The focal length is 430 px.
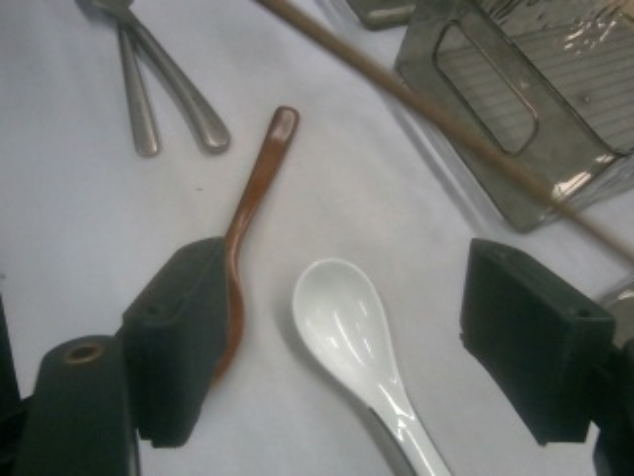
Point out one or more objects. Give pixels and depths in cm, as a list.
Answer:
- white spoon (353, 338): 19.6 cm

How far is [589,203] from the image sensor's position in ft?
0.855

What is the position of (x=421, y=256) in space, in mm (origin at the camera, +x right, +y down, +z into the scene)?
(57, 10, 238)

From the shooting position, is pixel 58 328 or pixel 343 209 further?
pixel 343 209

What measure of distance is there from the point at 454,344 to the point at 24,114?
26.6 centimetres

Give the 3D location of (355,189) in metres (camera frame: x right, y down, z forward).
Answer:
(0.022, -0.028, 0.252)

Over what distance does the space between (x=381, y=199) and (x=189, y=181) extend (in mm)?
109

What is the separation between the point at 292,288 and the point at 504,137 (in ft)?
0.465

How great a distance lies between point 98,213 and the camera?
0.218 m

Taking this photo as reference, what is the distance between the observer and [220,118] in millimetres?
261

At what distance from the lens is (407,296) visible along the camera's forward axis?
22.5 centimetres

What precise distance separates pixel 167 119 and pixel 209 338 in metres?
0.203

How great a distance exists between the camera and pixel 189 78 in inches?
10.70

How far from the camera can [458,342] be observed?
0.714ft

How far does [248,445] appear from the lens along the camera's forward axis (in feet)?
0.591

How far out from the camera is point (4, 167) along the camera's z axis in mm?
221

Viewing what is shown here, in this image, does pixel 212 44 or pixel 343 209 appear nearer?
pixel 343 209

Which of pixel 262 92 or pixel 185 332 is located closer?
pixel 185 332
